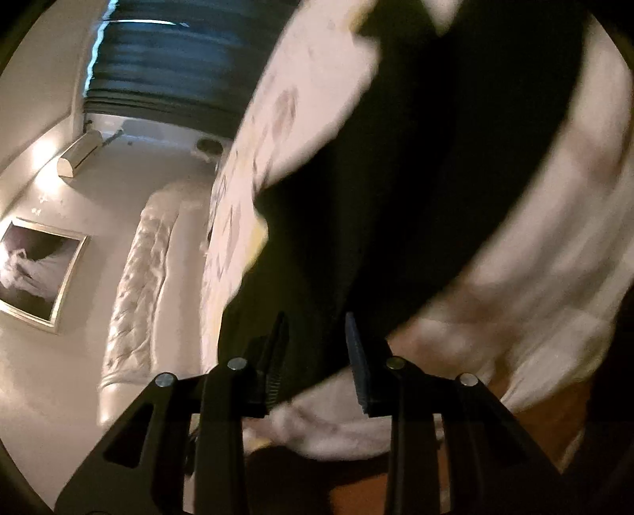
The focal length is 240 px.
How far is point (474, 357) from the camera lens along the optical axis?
109 millimetres

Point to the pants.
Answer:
(396, 178)

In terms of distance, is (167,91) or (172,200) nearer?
(172,200)

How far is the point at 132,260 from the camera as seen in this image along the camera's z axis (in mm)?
1259

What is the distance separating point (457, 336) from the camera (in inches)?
4.55

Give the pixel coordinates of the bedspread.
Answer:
[535, 258]

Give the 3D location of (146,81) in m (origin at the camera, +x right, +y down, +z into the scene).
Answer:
(-2.103, -2.138, 1.834)

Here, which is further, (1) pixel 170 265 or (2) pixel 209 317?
(1) pixel 170 265

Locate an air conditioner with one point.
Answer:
(79, 155)

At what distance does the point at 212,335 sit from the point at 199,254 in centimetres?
71.6

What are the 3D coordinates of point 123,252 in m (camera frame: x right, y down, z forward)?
(-1.493, -0.031, 1.436)

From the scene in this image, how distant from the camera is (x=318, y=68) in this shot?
361 mm

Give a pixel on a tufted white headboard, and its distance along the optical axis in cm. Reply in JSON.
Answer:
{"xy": [139, 285], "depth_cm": 115.6}

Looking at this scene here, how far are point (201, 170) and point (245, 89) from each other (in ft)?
3.771

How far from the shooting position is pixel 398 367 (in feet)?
0.238

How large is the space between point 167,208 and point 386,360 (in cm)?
192.5

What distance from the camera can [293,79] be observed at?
50.1cm

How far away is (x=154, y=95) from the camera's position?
2019mm

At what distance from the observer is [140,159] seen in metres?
2.153

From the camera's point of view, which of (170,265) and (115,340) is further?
(170,265)

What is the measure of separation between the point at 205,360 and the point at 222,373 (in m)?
1.068
